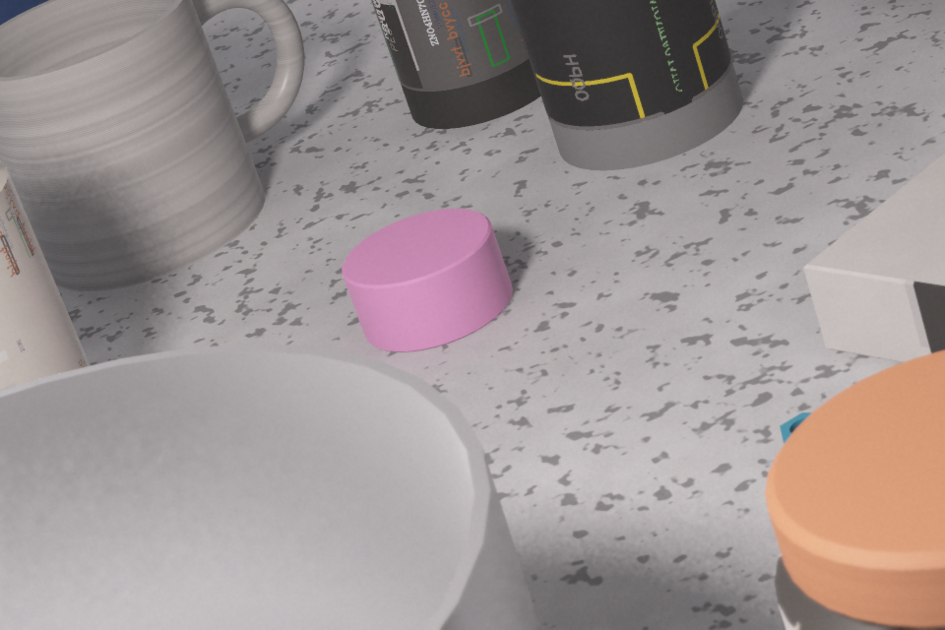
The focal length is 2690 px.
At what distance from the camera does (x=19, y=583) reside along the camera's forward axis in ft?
1.964

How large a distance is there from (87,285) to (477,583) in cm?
48.3

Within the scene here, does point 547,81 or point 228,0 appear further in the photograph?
point 228,0

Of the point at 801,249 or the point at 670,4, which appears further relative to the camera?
the point at 670,4

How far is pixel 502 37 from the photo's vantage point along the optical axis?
36.89 inches

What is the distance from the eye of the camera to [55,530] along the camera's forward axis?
595 mm

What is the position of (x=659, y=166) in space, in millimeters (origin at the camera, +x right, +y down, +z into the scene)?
(60, -48, 868)

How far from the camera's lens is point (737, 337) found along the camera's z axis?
2.463 feet

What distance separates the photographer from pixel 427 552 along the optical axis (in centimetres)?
55.9

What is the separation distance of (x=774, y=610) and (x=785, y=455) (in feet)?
0.569

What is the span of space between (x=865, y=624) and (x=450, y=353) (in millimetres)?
368

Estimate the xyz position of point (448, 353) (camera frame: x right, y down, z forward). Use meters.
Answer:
(-0.007, 0.012, 0.797)

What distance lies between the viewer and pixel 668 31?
0.856 meters

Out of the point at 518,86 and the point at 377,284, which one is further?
the point at 518,86

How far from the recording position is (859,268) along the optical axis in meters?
0.706

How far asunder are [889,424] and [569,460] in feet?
0.868

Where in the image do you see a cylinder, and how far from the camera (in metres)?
(427,280), 0.792 metres

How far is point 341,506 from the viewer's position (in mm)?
572
